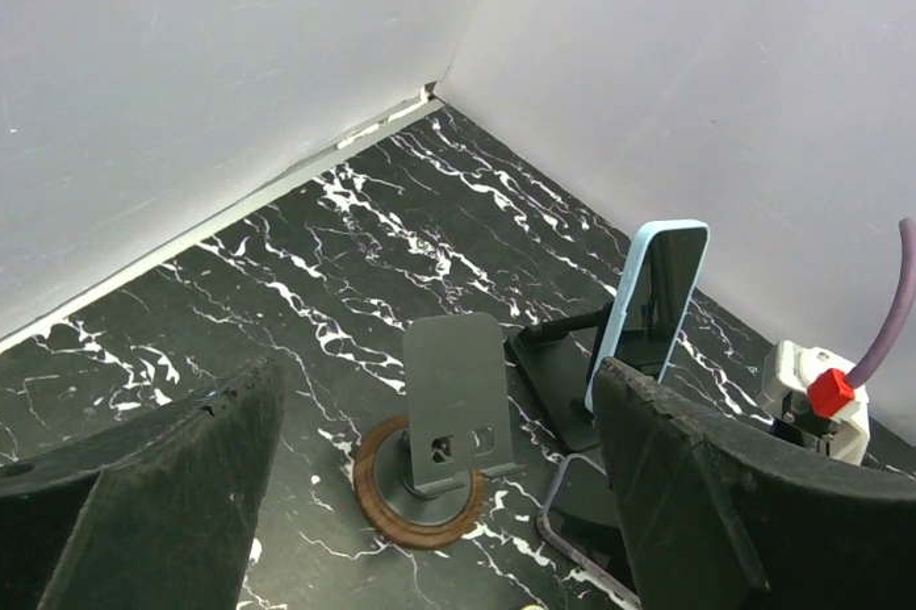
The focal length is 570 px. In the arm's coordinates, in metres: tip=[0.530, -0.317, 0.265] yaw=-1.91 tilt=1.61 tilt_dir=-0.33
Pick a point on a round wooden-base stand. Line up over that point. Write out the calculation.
Round wooden-base stand: at (415, 537)
Going straight down, the gripper lands at: (281, 602)
Offset right in the picture ≈ 0.077 m
Offset up in the picture ≈ 0.044 m
Picture right, in the arm's axes = (cos(yaw), sin(yaw)) = (cos(-1.91), sin(-1.91)) = (-0.333, -0.943)
Picture up, in the arm's axes = (-sin(yaw), cos(yaw)) = (0.943, -0.333)
Move = offset right × picture right + offset up × picture up = 0.077 × (-0.333, -0.943) + 0.044 × (0.943, -0.333) = (0.016, -0.087) m
Goal = tip + move = (0.530, -0.317) + (0.016, -0.087) = (0.546, -0.404) m
Distance to move = √(0.016² + (-0.087)²) = 0.088 m
Lined up already (within 0.02 m)? 0.088 ≥ 0.02, so no
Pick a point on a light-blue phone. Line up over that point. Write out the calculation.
Light-blue phone: at (666, 254)
Going straight down, the gripper lands at: (281, 602)
Offset right in the picture ≈ 0.194 m
Offset up in the picture ≈ 0.193 m
Picture right, in the arm's axes = (cos(yaw), sin(yaw)) = (cos(-1.91), sin(-1.91)) = (-0.333, -0.943)
Picture up, in the arm's axes = (-sin(yaw), cos(yaw)) = (0.943, -0.333)
Move = offset right × picture right + offset up × picture up = 0.194 × (-0.333, -0.943) + 0.193 × (0.943, -0.333) = (0.117, -0.247) m
Goal = tip + move = (0.530, -0.317) + (0.117, -0.247) = (0.647, -0.564) m
Distance to move = √(0.117² + (-0.247)²) = 0.273 m
Lined up already (within 0.02 m)? 0.273 ≥ 0.02, so no
